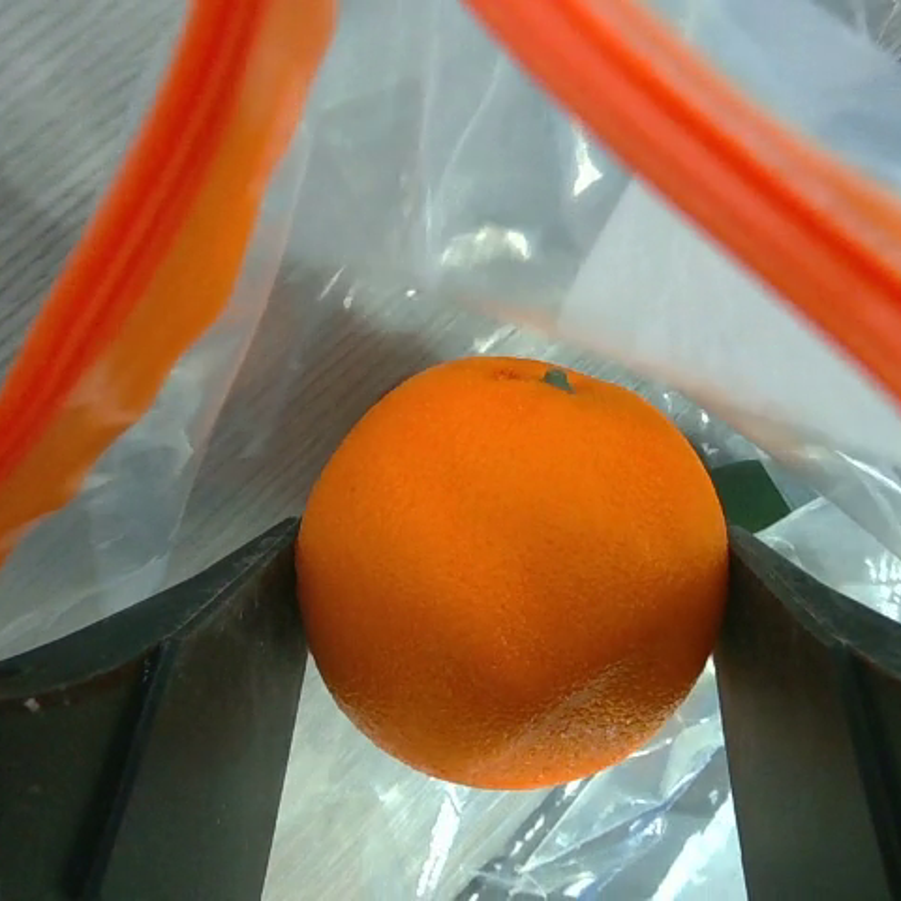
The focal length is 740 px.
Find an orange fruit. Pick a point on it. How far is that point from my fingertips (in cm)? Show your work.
Where the fingertips would meet: pixel (505, 537), depth ≈ 14.9 cm
Orange fruit: pixel (513, 545), depth ≈ 10.4 cm
Ahead = object depth - fingertip depth = 10.4 - 14.9 = -4.5 cm
Right of the fingertips ≈ 0.2 cm
Down from the fingertips ≈ -0.4 cm
Straight-line distance = √(ahead² + right² + down²) = √((-4.5)² + 0.2² + (-0.4)²) = 4.5 cm
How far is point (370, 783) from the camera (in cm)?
20.3
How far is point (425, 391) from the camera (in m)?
0.122
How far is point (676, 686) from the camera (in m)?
0.115
